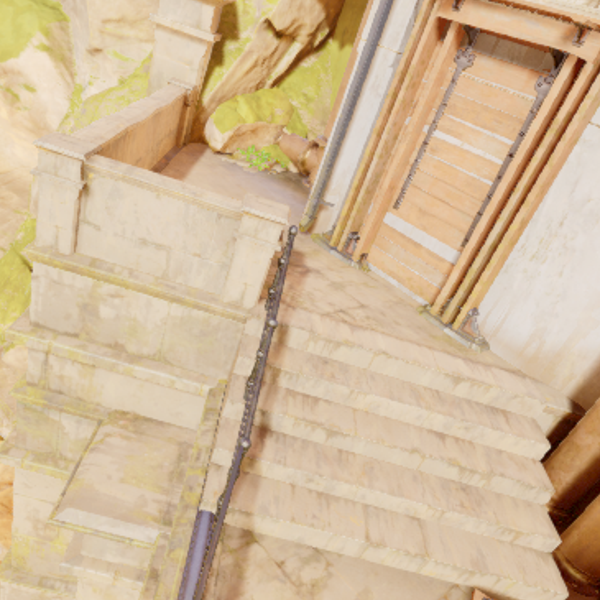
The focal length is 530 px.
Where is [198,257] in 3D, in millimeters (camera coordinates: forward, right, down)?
(5713, -1121, -436)

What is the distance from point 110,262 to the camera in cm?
574

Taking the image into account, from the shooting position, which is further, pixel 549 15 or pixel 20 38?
pixel 20 38

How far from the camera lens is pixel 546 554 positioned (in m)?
5.25

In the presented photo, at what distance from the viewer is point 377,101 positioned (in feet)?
25.7

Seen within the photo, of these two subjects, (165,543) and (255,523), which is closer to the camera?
(255,523)

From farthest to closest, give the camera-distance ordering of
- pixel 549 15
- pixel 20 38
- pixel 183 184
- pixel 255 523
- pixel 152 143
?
pixel 20 38, pixel 152 143, pixel 549 15, pixel 183 184, pixel 255 523

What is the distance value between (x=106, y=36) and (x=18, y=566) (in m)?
10.1

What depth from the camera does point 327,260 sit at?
8074 millimetres

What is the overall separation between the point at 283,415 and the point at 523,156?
4.06 meters

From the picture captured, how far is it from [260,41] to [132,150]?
483 cm

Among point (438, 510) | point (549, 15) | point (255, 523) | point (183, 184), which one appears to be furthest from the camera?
point (549, 15)

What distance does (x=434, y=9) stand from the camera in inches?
276

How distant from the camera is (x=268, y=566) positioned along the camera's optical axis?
14.1 feet

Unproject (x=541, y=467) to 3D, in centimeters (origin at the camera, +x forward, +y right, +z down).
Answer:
(585, 265, 188)

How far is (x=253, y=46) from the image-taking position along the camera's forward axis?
10910mm

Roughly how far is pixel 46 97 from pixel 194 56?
366 cm

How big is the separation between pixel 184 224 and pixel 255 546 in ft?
10.7

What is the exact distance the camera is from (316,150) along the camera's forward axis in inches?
447

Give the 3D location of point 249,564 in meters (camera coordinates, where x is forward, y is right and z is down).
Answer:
(4.24, -0.44, 2.27)

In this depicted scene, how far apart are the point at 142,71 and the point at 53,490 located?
853cm

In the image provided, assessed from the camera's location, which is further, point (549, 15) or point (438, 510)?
point (549, 15)

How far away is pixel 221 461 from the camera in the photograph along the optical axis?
480 centimetres
